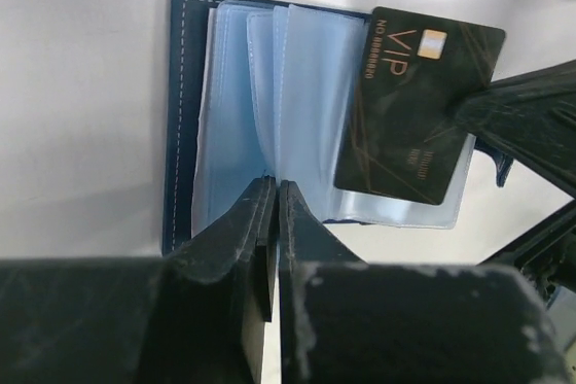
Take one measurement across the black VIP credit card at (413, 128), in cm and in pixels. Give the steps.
Actual size ~ 8.2 cm
Edges: (397, 197), (440, 17)
Apparent size = sqrt((440 - 397)**2 + (197 - 17)**2) = 185 px
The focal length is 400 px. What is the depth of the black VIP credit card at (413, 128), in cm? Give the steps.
Depth = focal length * actual size / apparent size = 400 * 8.2 / 185 = 17.7 cm
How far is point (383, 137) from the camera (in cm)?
18.0
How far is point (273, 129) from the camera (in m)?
0.154
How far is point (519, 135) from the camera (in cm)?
16.5
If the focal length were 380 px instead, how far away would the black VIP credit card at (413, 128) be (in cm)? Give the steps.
Depth = focal length * actual size / apparent size = 380 * 8.2 / 185 = 16.8 cm
